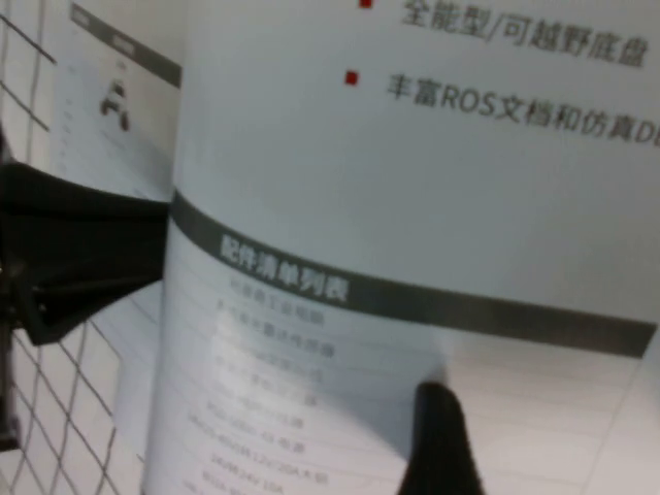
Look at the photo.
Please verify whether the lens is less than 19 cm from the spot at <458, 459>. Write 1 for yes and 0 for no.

1

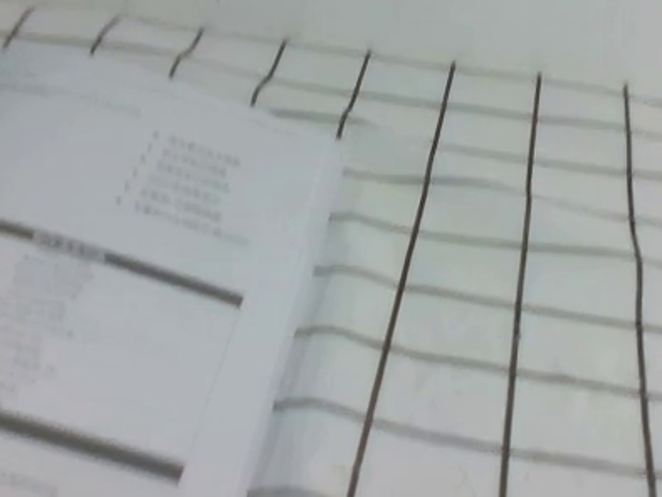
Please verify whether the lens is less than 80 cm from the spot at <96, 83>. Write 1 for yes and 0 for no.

1

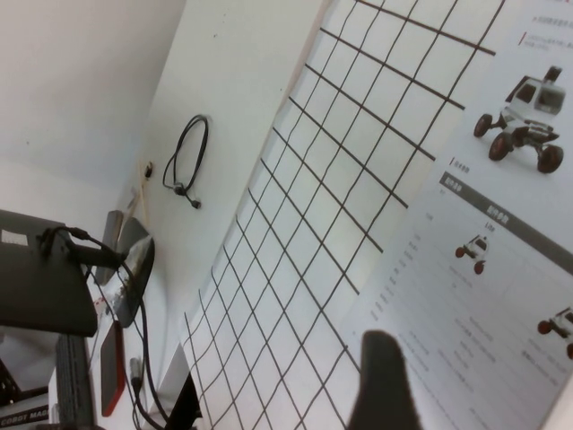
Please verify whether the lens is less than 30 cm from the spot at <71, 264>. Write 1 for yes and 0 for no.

0

